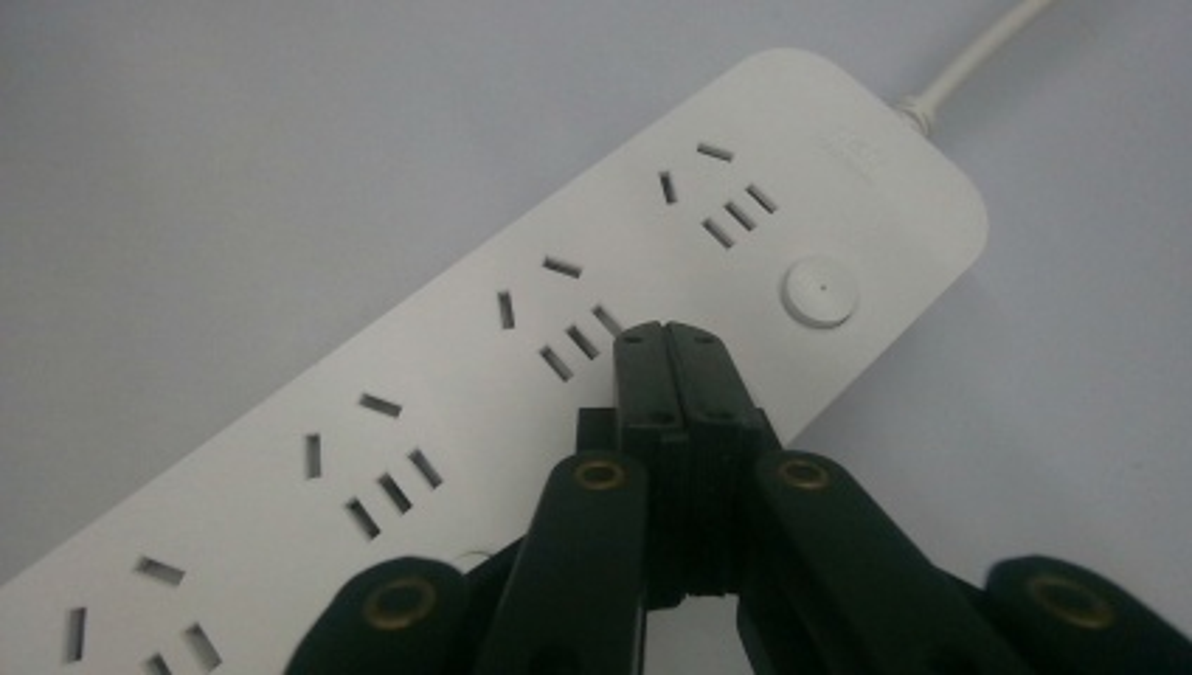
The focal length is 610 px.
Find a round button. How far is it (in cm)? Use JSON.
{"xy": [822, 293], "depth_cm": 11.8}
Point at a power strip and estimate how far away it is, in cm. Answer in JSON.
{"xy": [777, 223], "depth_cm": 12.4}
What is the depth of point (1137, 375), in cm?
15.0
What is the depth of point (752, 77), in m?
0.136
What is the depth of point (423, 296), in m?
0.116
